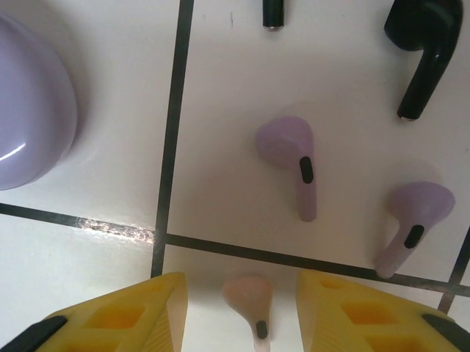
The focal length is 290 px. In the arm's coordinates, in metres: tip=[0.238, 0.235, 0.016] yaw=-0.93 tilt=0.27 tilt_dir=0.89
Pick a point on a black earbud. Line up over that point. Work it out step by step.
Black earbud: pixel (426, 37)
Going straight down, the gripper lands at: (242, 278)
Error right in the image ~ 0.047 m
Error up in the image ~ 0.071 m
Image right, in the arm's axes = (cos(yaw), sin(yaw)) = (cos(-0.93), sin(-0.93)) = (0.598, -0.802)
Image up, in the arm's axes = (-sin(yaw), cos(yaw)) = (0.802, 0.598)
Move = error right * image right + error up * image up = 0.047 * (0.598, -0.802) + 0.071 * (0.802, 0.598) = (0.085, 0.005) m
Goal = tip + move = (0.238, 0.235) + (0.085, 0.005) = (0.323, 0.240) m
Length of the move = sqrt(0.085**2 + 0.005**2) = 0.085 m
Lined up before moving (within 0.02 m)? 0.085 >= 0.02, so no
